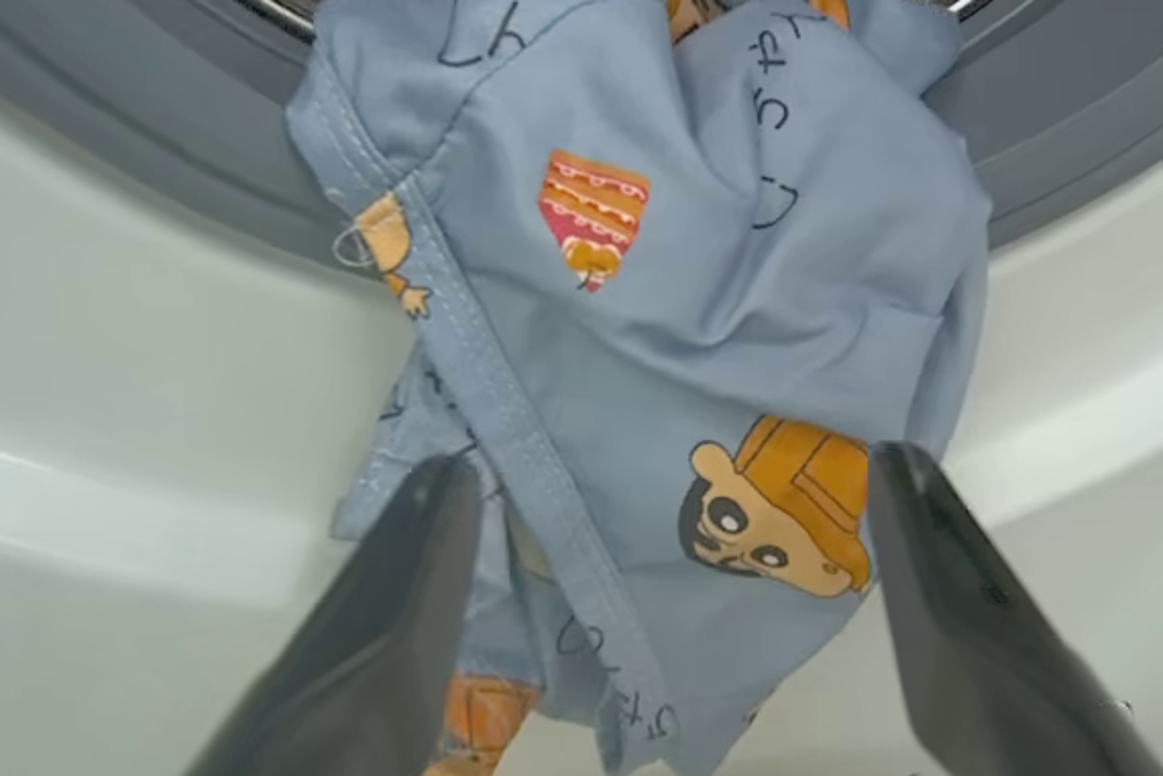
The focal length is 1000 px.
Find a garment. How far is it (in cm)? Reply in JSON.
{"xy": [665, 216], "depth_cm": 16.5}
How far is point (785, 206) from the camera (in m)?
0.185
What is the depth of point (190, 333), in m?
0.191
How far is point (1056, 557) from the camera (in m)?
0.289
